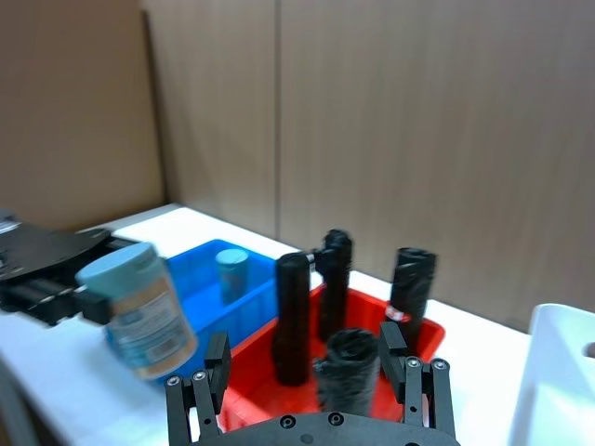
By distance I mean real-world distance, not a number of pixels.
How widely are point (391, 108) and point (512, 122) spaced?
0.170 metres

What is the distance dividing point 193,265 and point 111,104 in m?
0.474

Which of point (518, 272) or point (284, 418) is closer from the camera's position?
point (284, 418)

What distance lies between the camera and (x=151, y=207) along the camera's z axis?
98.0cm

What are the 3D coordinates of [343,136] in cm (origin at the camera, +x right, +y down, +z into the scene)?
(8.3, -15.2, 63.5)

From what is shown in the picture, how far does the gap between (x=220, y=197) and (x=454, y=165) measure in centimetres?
53.7

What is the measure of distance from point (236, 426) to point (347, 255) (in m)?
0.226

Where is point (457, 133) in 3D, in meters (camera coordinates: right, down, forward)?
(0.232, -0.129, 0.521)

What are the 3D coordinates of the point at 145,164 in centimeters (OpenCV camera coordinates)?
(-38.5, -15.0, 93.6)

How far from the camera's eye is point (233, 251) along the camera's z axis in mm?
581

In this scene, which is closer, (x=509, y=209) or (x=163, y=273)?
(x=163, y=273)

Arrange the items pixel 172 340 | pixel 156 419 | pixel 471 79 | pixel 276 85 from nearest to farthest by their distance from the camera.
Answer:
1. pixel 172 340
2. pixel 156 419
3. pixel 471 79
4. pixel 276 85

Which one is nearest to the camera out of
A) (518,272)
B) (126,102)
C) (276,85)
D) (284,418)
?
(284,418)

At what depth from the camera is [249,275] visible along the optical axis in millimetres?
604

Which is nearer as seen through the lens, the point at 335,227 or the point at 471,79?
the point at 471,79

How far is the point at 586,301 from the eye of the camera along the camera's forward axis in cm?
48.7

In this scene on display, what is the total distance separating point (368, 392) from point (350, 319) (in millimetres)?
250

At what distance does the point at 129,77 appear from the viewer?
846mm

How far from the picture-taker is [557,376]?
0.432 meters

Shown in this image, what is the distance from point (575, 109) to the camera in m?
0.433

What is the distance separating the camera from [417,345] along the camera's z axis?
0.442 meters

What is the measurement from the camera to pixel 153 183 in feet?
3.171

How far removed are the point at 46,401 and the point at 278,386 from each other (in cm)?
26.4
